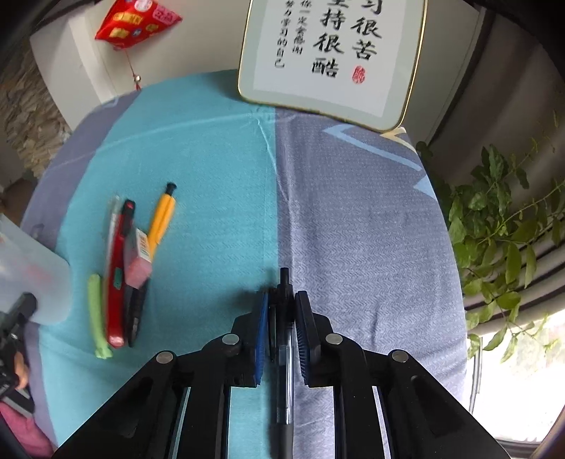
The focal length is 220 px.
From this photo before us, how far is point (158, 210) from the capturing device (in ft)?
0.498

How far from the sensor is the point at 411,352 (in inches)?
4.48

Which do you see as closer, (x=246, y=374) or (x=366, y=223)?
(x=246, y=374)

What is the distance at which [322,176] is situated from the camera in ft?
0.568

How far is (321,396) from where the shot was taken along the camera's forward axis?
104mm

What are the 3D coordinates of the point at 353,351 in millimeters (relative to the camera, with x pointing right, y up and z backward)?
(27, -41, -70)

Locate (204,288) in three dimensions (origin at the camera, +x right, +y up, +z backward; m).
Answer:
(-0.050, -0.031, -0.134)

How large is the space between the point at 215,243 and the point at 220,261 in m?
0.014

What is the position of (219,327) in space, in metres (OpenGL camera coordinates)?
(-0.038, -0.053, -0.124)

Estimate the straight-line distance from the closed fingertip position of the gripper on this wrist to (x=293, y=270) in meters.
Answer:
0.022

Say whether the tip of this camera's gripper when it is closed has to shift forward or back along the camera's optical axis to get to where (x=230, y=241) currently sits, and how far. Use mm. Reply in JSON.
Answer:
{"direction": "forward", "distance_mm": 19}

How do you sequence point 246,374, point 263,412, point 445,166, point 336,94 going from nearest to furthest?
point 246,374 < point 263,412 < point 336,94 < point 445,166

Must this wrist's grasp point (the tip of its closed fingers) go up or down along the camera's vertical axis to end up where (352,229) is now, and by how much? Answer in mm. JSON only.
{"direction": "up", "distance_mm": 45}

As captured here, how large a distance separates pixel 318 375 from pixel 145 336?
0.119m

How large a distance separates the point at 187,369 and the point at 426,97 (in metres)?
0.775

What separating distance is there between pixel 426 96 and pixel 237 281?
72.4 centimetres

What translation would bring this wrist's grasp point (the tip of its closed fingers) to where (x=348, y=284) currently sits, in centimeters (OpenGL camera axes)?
(4.3, 0.8, -0.7)

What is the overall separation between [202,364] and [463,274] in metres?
0.479

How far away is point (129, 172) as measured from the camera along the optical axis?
0.592 ft

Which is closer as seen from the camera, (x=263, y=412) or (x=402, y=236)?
(x=263, y=412)

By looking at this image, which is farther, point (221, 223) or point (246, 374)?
point (221, 223)

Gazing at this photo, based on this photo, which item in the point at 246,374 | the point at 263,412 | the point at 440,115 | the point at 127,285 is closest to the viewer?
the point at 246,374

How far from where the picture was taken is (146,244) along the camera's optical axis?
0.135m

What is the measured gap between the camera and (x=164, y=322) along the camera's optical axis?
0.405ft

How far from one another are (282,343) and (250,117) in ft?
0.714

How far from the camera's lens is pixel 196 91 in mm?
247

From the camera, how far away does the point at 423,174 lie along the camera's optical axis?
0.179m
